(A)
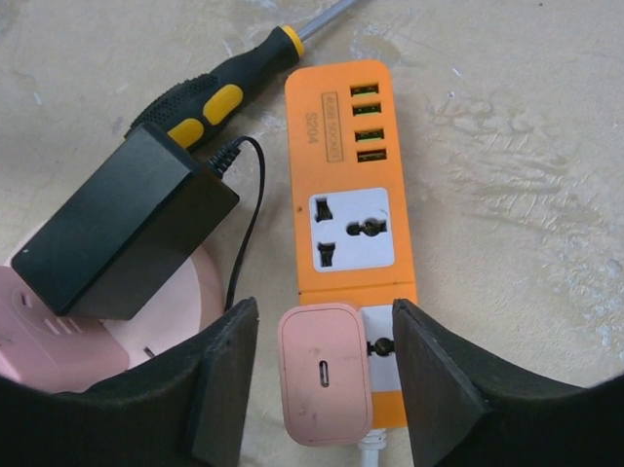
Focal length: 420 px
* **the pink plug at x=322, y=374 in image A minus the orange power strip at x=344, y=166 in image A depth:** -5.5 cm
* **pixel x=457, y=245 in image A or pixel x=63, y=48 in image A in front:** pixel x=457, y=245 in image A
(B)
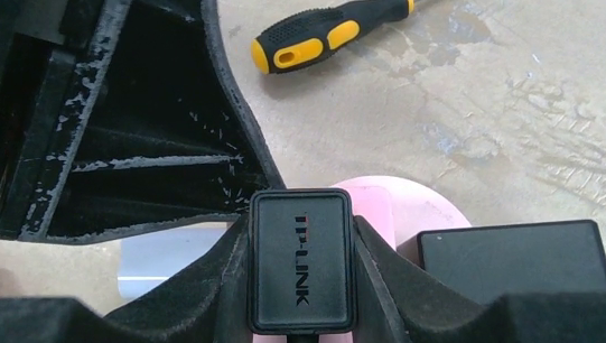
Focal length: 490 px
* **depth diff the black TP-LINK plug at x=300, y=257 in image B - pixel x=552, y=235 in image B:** -5.4 cm
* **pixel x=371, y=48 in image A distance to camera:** 22.7 cm
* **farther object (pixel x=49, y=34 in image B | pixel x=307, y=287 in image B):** pixel x=307, y=287 in image B
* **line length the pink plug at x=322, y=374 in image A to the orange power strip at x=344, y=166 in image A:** 9.1 cm
